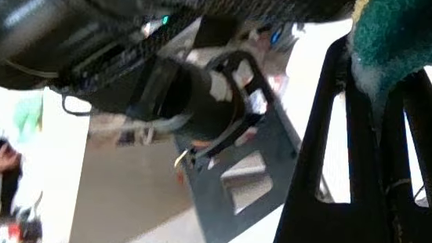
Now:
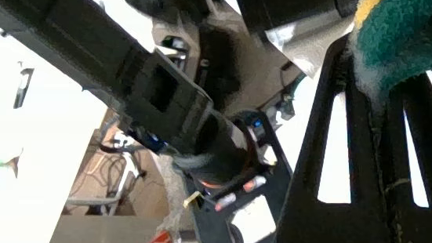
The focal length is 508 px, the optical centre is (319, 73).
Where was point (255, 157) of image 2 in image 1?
[242, 108]
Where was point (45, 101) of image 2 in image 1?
hidden
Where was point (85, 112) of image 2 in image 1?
hidden
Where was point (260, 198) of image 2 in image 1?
[254, 154]
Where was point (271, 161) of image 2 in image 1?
[262, 108]
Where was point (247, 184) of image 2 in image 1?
[238, 138]
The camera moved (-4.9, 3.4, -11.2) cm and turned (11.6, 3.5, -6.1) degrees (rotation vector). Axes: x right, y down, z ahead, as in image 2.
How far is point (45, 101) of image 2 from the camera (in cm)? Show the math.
Same point in image 1: hidden, so can't triangulate
Depth by eye ≈ 157.3 cm
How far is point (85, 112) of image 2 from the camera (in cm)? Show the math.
Same point in image 1: hidden, so can't triangulate
Depth by eye ≈ 130.8 cm
